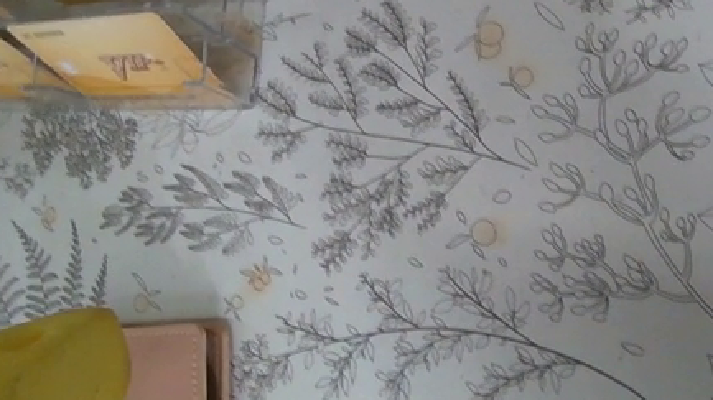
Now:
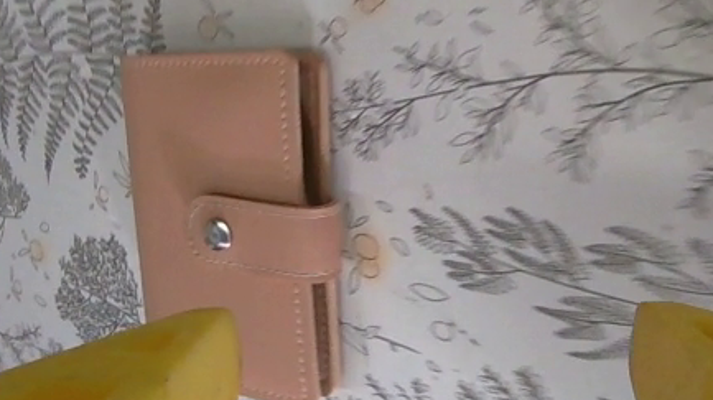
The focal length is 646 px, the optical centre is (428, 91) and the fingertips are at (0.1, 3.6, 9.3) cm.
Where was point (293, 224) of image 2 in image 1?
out of view
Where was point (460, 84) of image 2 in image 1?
[320, 342]
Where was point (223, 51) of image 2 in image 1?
[150, 324]
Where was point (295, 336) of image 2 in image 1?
out of view
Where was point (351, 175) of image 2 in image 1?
out of view
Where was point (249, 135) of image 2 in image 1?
[167, 391]
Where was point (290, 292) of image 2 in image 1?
out of view
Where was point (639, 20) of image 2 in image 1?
[427, 294]
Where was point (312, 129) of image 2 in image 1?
[216, 381]
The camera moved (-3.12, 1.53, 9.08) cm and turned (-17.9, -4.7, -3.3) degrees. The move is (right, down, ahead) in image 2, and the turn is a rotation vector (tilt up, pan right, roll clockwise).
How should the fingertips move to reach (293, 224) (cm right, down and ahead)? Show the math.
In image 1: out of view, so can't triangulate
Depth by eye ≈ 17.5 cm
Right of the camera = (x - centre x) · depth / focal length = (293 - 428) · 17.5 / 646 = -3.7 cm
Down from the camera = (y - centre y) · depth / focal length = (224 - 91) · 17.5 / 646 = 3.6 cm
From the fingertips = (right, down, depth) - fingertips = (-3.7, 3.6, 17.5) - (0.1, 3.6, 9.3) = (-3.8, 0.0, 8.2) cm
If I closed now, would that point be between the fingertips? no
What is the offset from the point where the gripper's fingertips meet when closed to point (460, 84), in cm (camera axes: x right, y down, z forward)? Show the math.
In image 1: (320, 342)
Lens distortion: small
Corrected for the turn = (320, 342) rotated by (17.9, 4.7, 3.3) degrees = (372, 123)
Disparity in x = 372 - 460 = -88 px
Pixels from centre = 372 - 428 = -56 px
Depth = (focal length · move right - pixels from centre · move ahead) / disparity = (646 · (-3.12) - (-56) · 9.08) / (-88) = (-2015.52 - (-508.48)) / (-88) = -1507.04 / (-88) = 17.1 cm
Right of the camera = (x - centre x) · depth / focal length = (460 - 428) · 17.1 / 646 = 0.8 cm
Down from the camera = (y - centre y) · depth / focal length = (84 - 91) · 17.1 / 646 = -0.2 cm
From the fingertips = (right, down, depth) - fingertips = (0.8, -0.2, 17.1) - (0.1, 3.6, 9.3) = (0.7, -3.8, 7.8) cm
If I closed now, would that point be between the fingertips? no
